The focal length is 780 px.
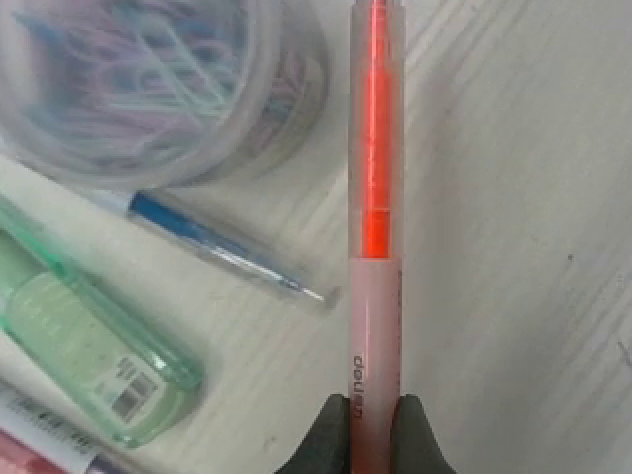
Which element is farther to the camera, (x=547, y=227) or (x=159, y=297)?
(x=159, y=297)

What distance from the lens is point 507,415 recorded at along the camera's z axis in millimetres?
187

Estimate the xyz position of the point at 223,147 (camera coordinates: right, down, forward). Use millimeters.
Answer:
(-17, -17, 155)

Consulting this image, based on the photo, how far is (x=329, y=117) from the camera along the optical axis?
195mm

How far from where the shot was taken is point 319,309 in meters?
0.197

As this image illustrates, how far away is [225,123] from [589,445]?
11.5 centimetres

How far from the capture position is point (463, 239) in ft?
0.618

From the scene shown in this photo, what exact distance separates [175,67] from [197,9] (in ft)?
0.037

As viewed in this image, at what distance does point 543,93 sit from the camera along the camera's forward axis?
7.20 inches

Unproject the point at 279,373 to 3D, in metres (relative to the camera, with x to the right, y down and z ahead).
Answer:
(-0.009, 0.035, 0.200)

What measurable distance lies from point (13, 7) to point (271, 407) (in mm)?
106

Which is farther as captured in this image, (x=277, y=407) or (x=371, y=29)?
(x=277, y=407)

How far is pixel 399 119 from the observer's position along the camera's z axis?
0.448 feet

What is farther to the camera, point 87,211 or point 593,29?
point 87,211

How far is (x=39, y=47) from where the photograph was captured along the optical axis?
160mm

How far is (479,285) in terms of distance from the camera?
0.188 m

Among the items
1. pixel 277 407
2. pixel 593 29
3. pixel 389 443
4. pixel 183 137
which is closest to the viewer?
pixel 389 443

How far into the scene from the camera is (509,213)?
0.609ft

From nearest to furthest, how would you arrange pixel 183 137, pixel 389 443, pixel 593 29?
pixel 389 443 < pixel 183 137 < pixel 593 29

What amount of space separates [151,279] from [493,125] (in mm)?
95

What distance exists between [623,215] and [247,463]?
0.114m

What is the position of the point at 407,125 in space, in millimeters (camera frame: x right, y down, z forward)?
(22, -27, 191)
